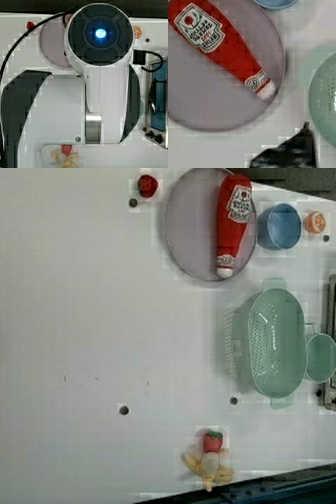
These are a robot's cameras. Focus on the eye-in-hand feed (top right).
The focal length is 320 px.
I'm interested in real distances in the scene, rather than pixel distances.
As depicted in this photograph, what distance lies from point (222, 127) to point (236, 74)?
10.5cm

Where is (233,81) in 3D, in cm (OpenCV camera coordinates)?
(-3.2, -0.5, 58.3)

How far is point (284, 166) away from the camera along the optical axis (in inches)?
4.48

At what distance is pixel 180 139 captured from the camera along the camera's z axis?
23.63 inches

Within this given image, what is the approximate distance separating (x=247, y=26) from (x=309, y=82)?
148 millimetres

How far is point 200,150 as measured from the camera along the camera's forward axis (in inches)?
23.48

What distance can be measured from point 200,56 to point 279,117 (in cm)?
17.8

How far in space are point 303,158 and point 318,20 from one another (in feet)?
1.60

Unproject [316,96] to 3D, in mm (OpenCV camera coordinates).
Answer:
(108, 20, 536)

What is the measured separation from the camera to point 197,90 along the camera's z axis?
589 mm

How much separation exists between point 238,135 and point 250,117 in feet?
0.14

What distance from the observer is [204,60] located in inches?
23.18

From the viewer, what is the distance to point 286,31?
0.58 metres

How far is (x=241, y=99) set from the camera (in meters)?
0.58

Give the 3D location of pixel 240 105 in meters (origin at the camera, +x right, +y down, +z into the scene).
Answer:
(-0.019, 0.038, 0.581)

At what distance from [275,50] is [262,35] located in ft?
0.12

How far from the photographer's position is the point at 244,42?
0.55 m

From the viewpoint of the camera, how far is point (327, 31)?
57.5 cm
